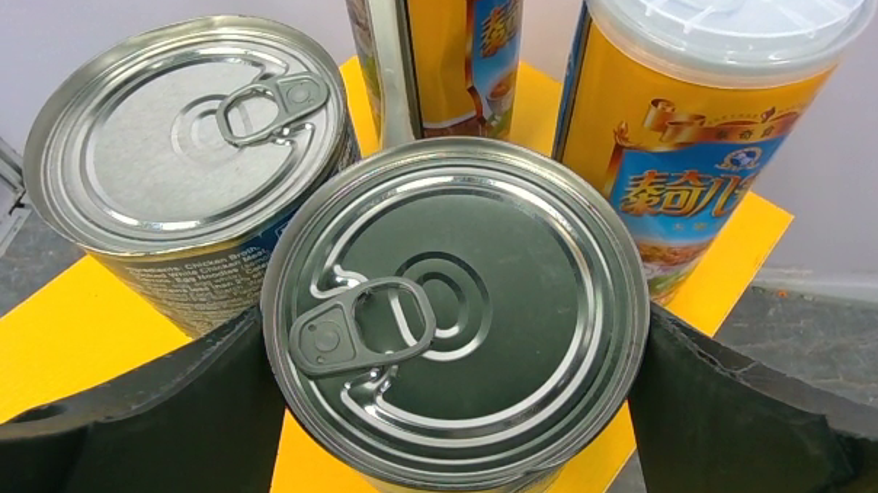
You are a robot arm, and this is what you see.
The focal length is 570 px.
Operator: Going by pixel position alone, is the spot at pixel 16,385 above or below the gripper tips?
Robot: below
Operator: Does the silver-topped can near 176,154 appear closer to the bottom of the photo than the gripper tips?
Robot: no
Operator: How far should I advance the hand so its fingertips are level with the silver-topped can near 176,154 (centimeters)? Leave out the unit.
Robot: 3.3
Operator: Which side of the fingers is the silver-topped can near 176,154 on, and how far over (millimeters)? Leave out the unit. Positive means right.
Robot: -75
